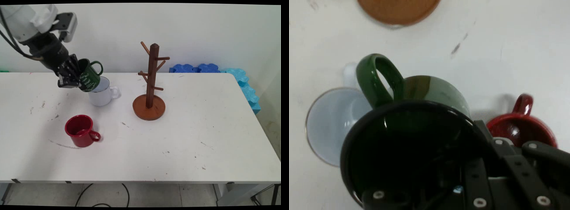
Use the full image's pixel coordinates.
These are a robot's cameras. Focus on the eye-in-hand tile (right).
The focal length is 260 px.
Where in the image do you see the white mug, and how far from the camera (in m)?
(330,122), 0.385 m

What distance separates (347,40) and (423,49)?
0.425ft

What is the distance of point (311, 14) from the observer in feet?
1.50

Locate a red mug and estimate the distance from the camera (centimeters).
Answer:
(524, 129), 35.3 centimeters

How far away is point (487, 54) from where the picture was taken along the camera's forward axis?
0.43 meters

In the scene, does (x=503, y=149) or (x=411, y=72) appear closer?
(x=503, y=149)

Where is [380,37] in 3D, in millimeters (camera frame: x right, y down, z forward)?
(-82, -112, 443)

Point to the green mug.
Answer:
[416, 131]

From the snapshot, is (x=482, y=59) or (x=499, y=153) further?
(x=482, y=59)

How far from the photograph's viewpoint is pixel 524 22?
0.42 metres

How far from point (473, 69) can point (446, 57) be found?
0.05m

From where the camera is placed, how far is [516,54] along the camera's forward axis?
0.42 metres

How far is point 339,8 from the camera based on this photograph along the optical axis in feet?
1.48

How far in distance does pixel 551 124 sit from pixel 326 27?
0.40m

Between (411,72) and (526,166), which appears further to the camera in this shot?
(411,72)

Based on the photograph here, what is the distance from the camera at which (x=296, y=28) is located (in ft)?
1.50

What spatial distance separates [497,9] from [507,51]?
2.71 inches

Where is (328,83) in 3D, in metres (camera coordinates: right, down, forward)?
(-0.169, -0.036, 0.449)

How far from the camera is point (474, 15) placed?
1.414ft

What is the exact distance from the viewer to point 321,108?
1.215ft
